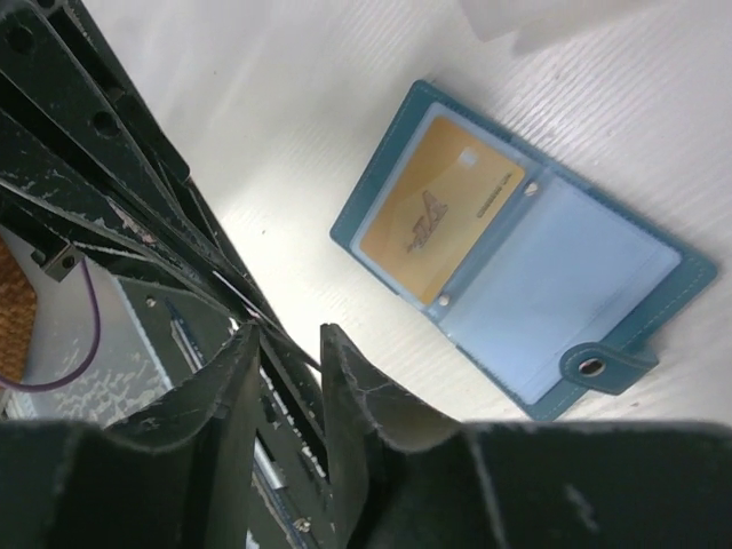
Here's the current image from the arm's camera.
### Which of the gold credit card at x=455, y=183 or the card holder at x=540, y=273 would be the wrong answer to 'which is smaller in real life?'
The card holder.

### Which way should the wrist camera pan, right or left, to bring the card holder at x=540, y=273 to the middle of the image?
Right.

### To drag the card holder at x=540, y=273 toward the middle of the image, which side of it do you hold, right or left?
Left.

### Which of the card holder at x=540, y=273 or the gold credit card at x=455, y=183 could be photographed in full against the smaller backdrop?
The gold credit card.

